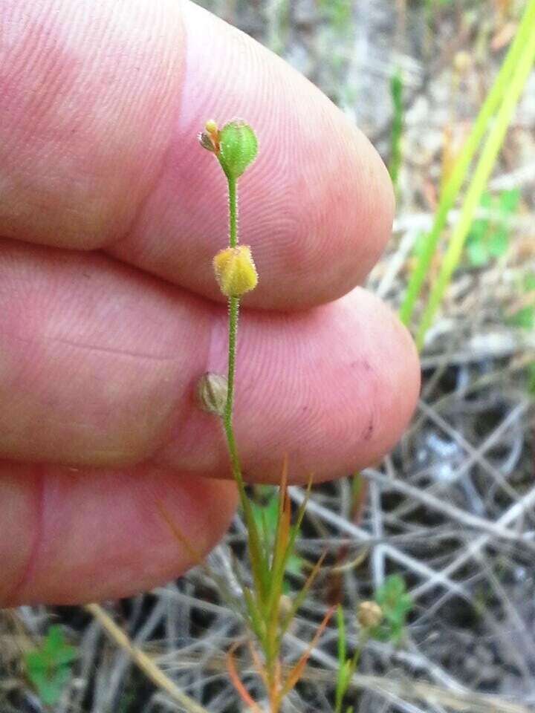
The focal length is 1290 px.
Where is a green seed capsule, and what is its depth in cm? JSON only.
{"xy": [237, 148], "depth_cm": 11.4}
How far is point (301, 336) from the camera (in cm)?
15.7
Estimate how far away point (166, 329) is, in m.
0.15
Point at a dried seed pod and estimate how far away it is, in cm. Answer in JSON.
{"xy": [235, 271], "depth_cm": 11.7}
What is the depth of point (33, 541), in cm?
16.1
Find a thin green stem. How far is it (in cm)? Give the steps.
Location: (232, 350)
Opposite edges: (229, 177), (243, 504)
Span in pixels = √((243 − 229)² + (504 − 177)²) = 327 px
True span ≈ 3.1 cm
Distance = focal length × true span ÷ span in pixels = 1290 × 3.1 ÷ 327 = 12.2 cm
